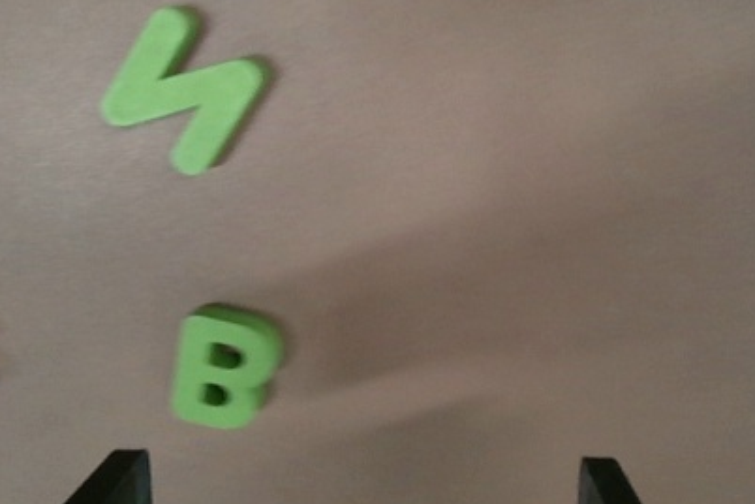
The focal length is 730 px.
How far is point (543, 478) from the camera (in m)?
0.202
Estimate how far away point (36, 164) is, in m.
0.188
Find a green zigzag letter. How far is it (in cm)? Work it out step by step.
Pixel: (149, 91)
Edges: (130, 53), (237, 126)
Apparent span = √((237 − 130)² + (126 − 53)²) = 130 px
True span ≈ 3.0 cm
Depth = focal length × true span ÷ apparent span = 730 × 3.0 ÷ 130 = 16.8 cm
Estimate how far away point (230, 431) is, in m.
0.205
